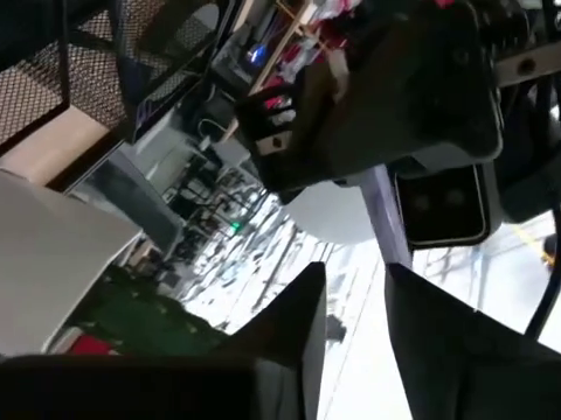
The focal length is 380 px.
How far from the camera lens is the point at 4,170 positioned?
32.5 centimetres

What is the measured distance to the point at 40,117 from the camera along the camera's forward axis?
27.2 centimetres

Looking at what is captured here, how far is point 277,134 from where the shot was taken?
8.18 inches

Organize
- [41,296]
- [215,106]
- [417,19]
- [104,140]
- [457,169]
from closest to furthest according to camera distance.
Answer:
[417,19]
[457,169]
[41,296]
[104,140]
[215,106]

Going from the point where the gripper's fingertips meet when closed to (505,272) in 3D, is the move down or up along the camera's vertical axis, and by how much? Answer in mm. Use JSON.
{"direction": "down", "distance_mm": 549}

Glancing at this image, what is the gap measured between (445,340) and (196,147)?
136.92 inches

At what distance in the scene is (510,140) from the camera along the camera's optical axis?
20.9 cm

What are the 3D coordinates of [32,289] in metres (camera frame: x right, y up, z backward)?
(-0.179, -0.058, -0.288)

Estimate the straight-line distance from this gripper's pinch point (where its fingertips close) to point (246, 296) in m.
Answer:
5.04

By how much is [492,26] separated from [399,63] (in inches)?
1.97

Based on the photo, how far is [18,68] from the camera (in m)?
0.28

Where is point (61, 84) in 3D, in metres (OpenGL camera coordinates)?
(-0.148, 0.086, -0.270)

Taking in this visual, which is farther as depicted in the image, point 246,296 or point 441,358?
point 246,296

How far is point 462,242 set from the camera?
187 mm

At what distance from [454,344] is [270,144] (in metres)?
0.17

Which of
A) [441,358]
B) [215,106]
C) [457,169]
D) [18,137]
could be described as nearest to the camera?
[441,358]

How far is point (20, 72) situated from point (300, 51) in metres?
2.53

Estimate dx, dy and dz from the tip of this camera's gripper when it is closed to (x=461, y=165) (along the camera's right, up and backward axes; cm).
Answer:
(5.4, 3.8, -4.1)

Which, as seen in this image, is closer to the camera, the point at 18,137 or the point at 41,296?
the point at 18,137

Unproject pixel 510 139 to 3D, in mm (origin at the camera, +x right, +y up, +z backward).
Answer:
(136, 42, -209)

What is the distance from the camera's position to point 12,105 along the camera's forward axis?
0.873ft

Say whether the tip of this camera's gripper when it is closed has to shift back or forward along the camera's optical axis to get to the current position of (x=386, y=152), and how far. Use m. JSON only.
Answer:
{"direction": "forward", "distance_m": 0.018}

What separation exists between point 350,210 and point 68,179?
14.40 inches

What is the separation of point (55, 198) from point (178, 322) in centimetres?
14.8

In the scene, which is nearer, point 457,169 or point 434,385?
point 434,385

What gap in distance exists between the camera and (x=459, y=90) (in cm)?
13.4

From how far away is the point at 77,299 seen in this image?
0.973 ft
